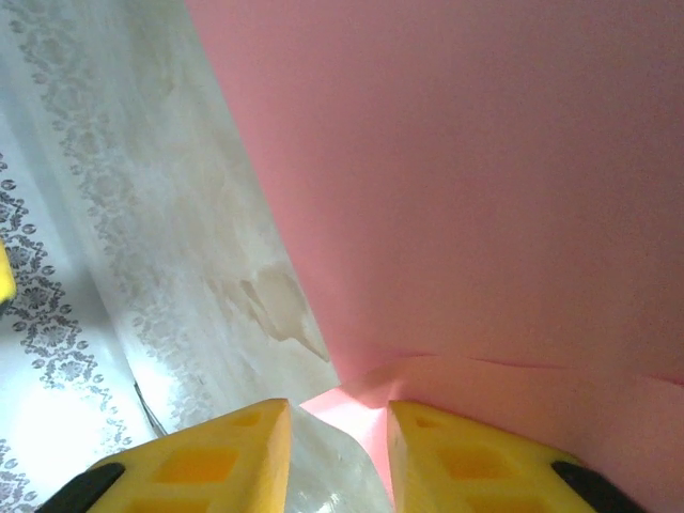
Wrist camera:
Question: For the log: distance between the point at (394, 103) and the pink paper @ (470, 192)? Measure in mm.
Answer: 19 millimeters.

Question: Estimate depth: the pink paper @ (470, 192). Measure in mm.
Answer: 62 millimeters.

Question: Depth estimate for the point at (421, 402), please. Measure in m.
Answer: 0.086 meters.

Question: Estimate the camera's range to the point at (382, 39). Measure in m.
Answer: 0.064 meters.

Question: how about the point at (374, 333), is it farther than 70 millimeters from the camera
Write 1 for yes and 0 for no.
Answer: 1

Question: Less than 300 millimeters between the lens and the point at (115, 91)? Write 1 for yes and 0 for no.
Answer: 1

